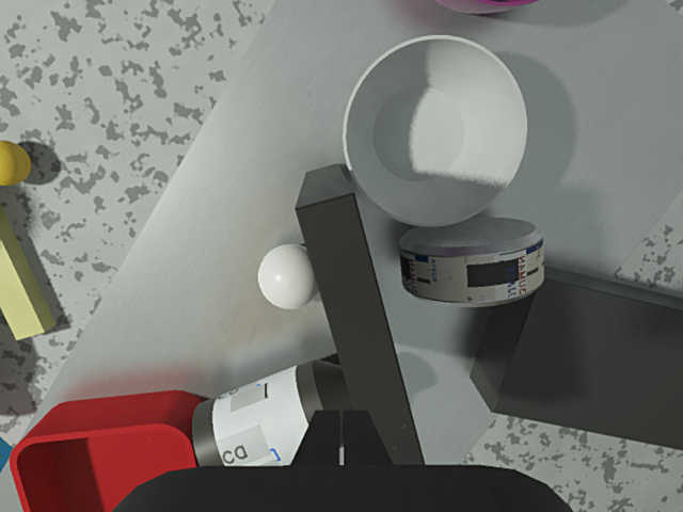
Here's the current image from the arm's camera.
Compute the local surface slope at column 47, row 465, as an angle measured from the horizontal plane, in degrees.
90°.
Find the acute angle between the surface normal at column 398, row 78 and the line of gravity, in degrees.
60°.
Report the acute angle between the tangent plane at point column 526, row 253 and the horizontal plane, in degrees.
30°.
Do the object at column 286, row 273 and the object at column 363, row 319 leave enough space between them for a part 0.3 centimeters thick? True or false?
True.
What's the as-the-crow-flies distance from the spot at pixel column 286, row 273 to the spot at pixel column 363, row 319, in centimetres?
12.9 centimeters.
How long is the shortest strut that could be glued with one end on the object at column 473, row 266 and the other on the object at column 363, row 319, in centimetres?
1.9 centimeters.
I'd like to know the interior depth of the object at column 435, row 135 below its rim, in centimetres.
4.7 centimeters.
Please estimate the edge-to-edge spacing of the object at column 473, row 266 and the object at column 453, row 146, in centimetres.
0.7 centimeters.
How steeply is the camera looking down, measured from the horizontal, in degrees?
76°.
